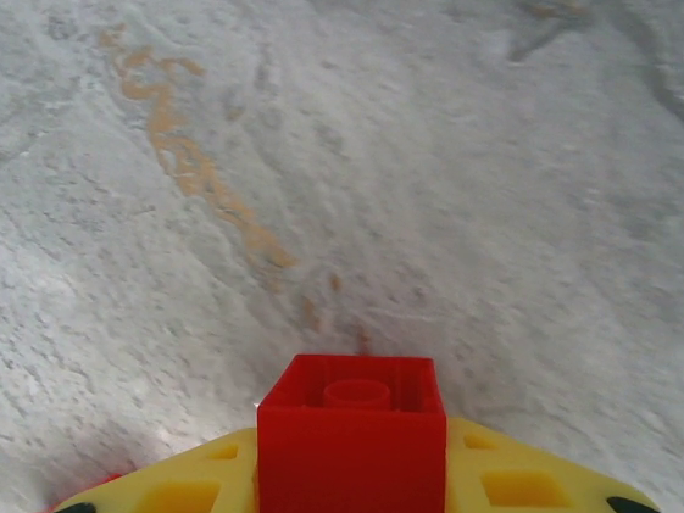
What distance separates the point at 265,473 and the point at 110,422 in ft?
0.23

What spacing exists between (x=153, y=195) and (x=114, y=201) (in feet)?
0.03

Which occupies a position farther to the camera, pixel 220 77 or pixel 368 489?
pixel 220 77

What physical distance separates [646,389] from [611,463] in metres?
0.02

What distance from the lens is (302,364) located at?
0.10m

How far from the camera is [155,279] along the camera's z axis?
11.7cm

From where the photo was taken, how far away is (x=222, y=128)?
112mm

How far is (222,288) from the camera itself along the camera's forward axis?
115 millimetres

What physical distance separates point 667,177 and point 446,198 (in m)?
0.05

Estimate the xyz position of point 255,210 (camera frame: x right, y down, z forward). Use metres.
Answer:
(-0.020, -0.011, 0.112)

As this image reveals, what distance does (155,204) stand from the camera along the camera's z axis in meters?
0.12

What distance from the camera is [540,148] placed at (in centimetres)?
10.3

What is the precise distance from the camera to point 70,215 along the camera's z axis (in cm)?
11.9

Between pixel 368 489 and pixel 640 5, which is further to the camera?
pixel 640 5

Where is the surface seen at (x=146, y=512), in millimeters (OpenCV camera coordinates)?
(-26, 34, 63)

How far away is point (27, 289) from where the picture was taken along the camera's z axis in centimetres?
12.2

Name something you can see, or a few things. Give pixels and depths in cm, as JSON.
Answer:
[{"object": "red lego", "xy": [351, 457], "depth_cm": 7.1}]
